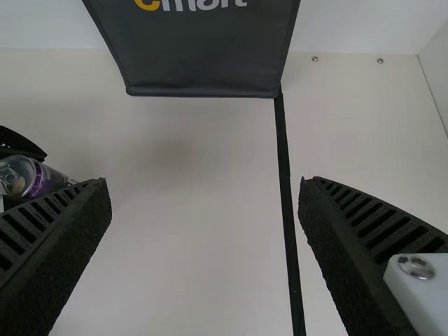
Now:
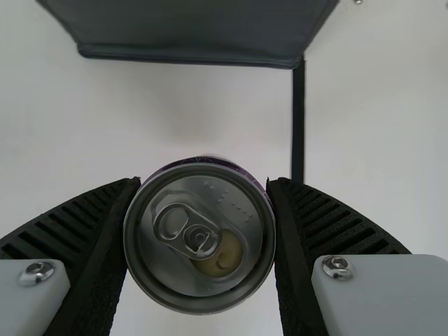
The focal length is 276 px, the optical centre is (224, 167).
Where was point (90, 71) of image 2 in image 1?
[132, 103]
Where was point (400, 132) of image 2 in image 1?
[359, 136]
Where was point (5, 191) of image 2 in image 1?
hidden
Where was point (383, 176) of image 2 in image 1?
[352, 167]
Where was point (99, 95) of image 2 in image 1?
[137, 117]
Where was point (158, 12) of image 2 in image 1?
[182, 55]
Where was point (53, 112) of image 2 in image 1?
[103, 128]
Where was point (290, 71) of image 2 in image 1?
[272, 100]
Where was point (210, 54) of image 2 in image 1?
[215, 89]
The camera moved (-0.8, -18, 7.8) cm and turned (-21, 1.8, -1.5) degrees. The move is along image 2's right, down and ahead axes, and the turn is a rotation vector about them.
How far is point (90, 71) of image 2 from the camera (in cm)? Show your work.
In image 1: (132, 103)
Lens distortion: small
Without the rotation = (132, 103) rotated by (21, -1.8, 1.5) degrees = (108, -25)
Parallax in y = -25 - 71 = -96 px
Pixels from centre = -25 - 167 = -192 px
Depth = (focal length * move down - pixels from centre * move ahead) / parallax = (276 * (-18) - (-192) * 7.8) / (-96) = (-4968 - (-1497.6)) / (-96) = -3470.4 / (-96) = 36.1 cm
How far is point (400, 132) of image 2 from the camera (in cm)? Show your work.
In image 1: (359, 136)
Lens distortion: small
Without the rotation = (359, 136) rotated by (21, -1.8, 1.5) degrees = (365, 29)
Parallax in y = 29 - 132 = -103 px
Pixels from centre = 29 - 167 = -138 px
Depth = (focal length * move down - pixels from centre * move ahead) / parallax = (276 * (-18) - (-138) * 7.8) / (-103) = (-4968 - (-1076.4)) / (-103) = -3891.6 / (-103) = 37.8 cm
